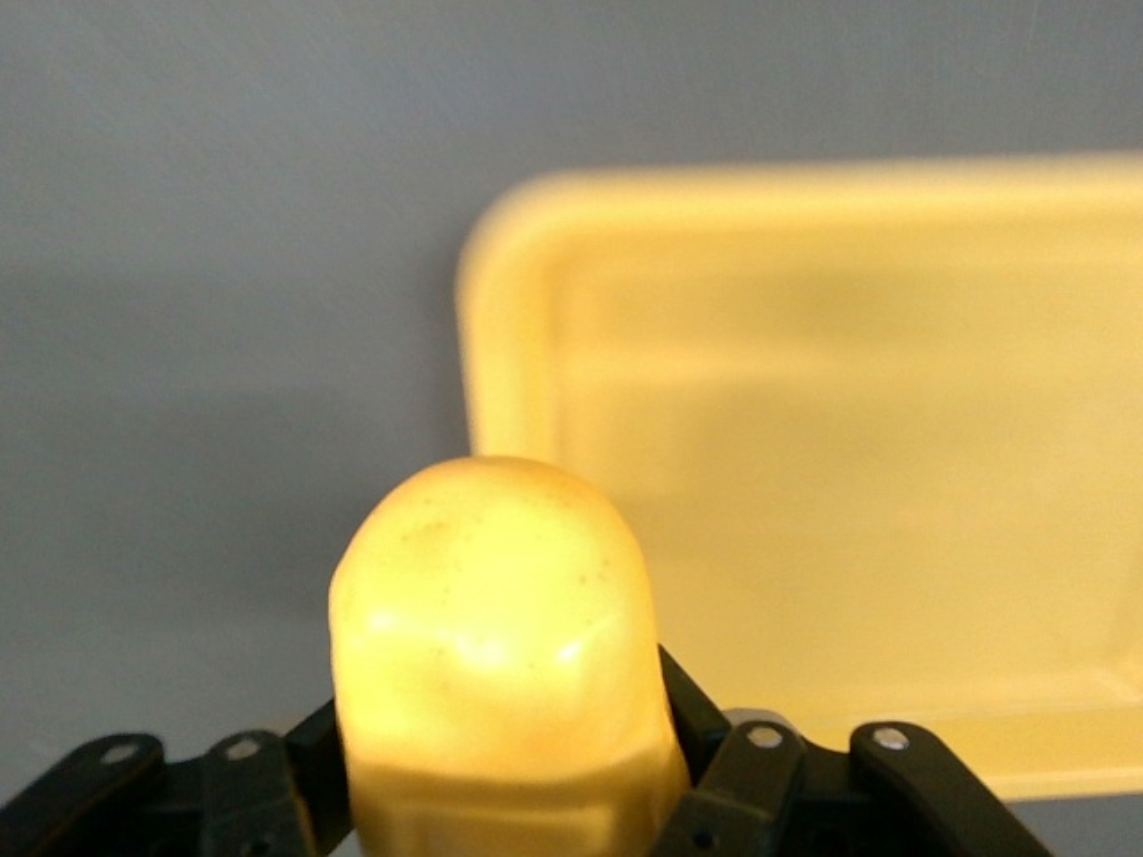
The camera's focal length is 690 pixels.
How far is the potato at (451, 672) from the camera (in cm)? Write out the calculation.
Actual span ≈ 5.3 cm
Edge pixels: (334, 691), (656, 641)
Span in the image = √((656 - 334)² + (691 - 641)²) = 326 px
Depth = focal length · actual span / span in the image = 690 · 5.3 / 326 = 11.2 cm
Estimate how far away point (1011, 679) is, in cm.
30.6
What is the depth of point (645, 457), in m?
0.26
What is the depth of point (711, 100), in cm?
21.6
